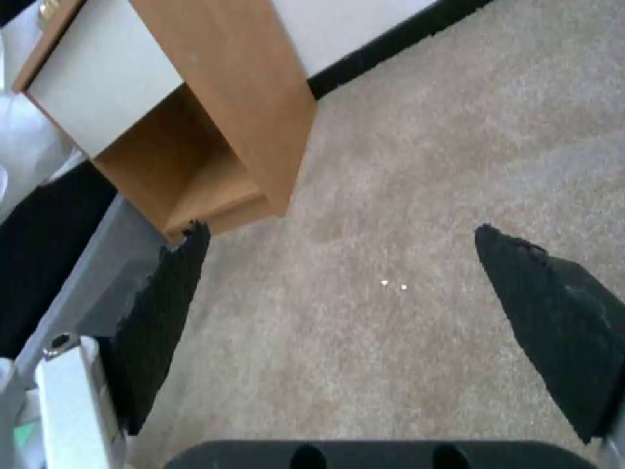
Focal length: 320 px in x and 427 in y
<question>How far is pixel (462, 36) from me, looking through this camera?</question>
<answer>64.4 cm</answer>
<question>I want to know how far pixel (282, 27) is from pixel (288, 110).</question>
<answer>15.9 cm</answer>
<question>farther from camera: pixel (288, 110) or pixel (189, 355)?</question>
<answer>pixel (288, 110)</answer>
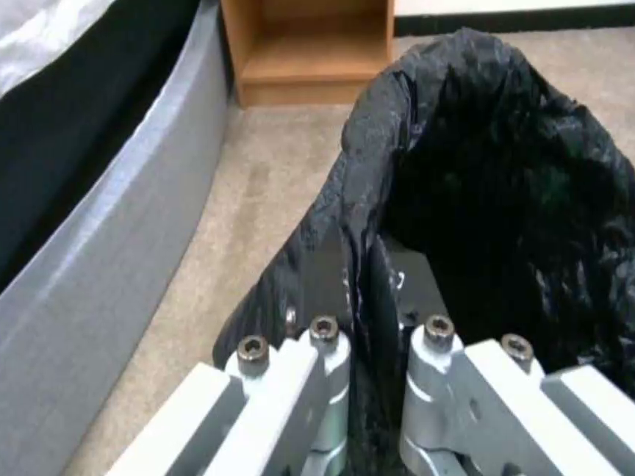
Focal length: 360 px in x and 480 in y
<question>How far is pixel (24, 170) from me, looking through this camera?</question>
<answer>42.6 cm</answer>
<question>I want to know how far pixel (406, 196) is from pixel (170, 417).</question>
<answer>15.1 cm</answer>
<question>farther from camera: pixel (419, 82) or pixel (241, 104)?</question>
<answer>pixel (241, 104)</answer>
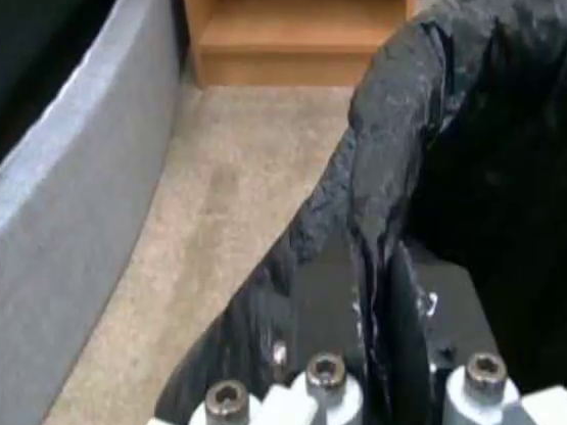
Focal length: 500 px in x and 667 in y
<question>How far is pixel (333, 308) from me, looking through this camera?</question>
<answer>10.4 cm</answer>
<question>I want to know how far pixel (344, 315) is from pixel (123, 423).</question>
<answer>51.2 cm</answer>
<question>farther from camera: pixel (68, 201) or pixel (344, 315)?</question>
<answer>pixel (68, 201)</answer>
